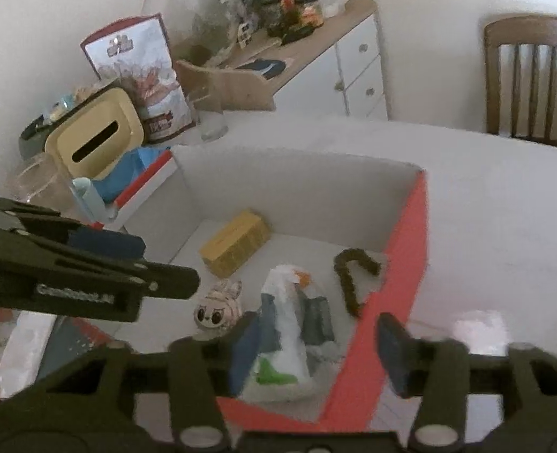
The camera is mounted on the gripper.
The estimated depth of the spot at pixel (524,243) from the camera is 34 cm.
Of the two, the spot at pixel (364,362) and the spot at pixel (507,122), the farther is the spot at pixel (507,122).
Out of the spot at pixel (438,259) and the spot at pixel (495,89), the one further from the camera is the spot at pixel (495,89).
The spot at pixel (495,89) lies at a distance from the spot at pixel (507,122) of about 12 cm.
In the depth comparison of the spot at pixel (64,326) and the spot at pixel (314,281), the closer one is the spot at pixel (314,281).
The real-world distance between the spot at pixel (64,326) and the spot at pixel (364,362) is approximately 36 cm.
As the crow flies, the spot at pixel (524,243) to the spot at pixel (314,281) is 21 cm.
